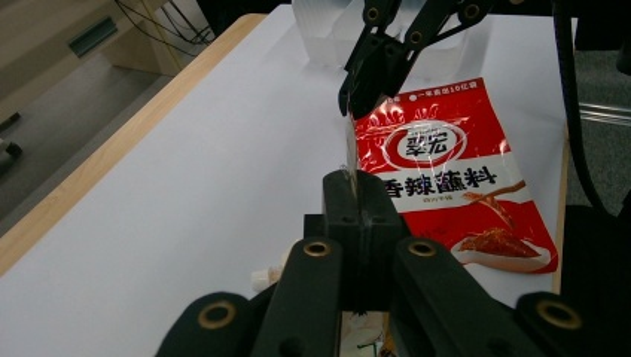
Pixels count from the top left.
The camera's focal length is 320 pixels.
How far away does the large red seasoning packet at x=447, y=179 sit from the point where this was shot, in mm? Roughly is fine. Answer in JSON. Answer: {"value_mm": 316}
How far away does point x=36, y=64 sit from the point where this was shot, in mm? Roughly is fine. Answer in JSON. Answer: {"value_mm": 1159}
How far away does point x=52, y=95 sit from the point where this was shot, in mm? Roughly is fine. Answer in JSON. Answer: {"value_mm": 1789}
